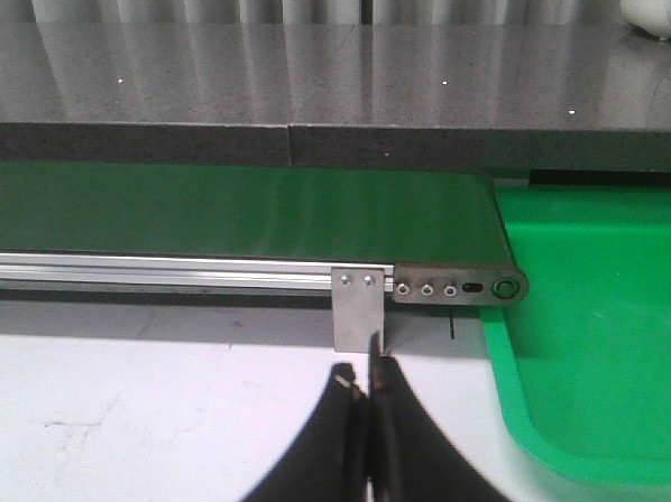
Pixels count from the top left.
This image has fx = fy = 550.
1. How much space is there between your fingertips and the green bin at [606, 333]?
Approximately 12.6 inches
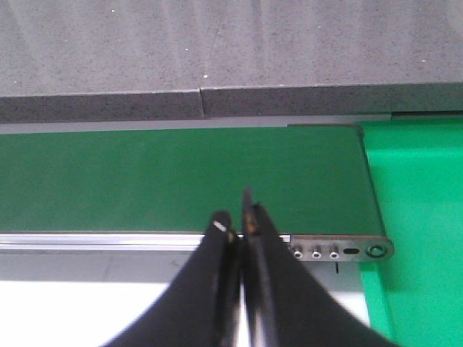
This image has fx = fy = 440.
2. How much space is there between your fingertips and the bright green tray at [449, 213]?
Approximately 16.0 inches
